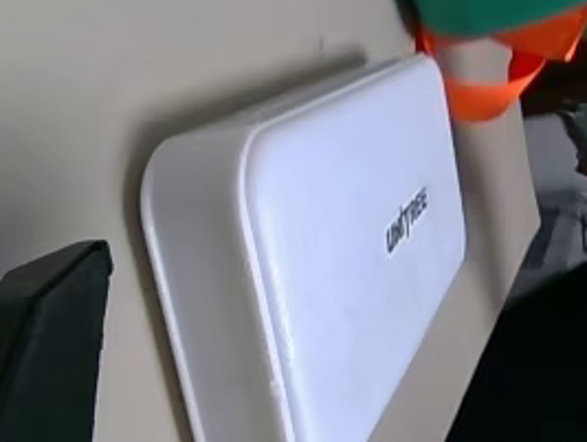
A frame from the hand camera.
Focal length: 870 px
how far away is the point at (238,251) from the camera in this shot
19.0 cm
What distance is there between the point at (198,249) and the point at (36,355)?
10.3 cm
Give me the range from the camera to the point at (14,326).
9.2 cm
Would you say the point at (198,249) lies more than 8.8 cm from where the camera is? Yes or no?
yes
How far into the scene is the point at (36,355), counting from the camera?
9.1 cm
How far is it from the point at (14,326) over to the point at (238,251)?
10.0 cm
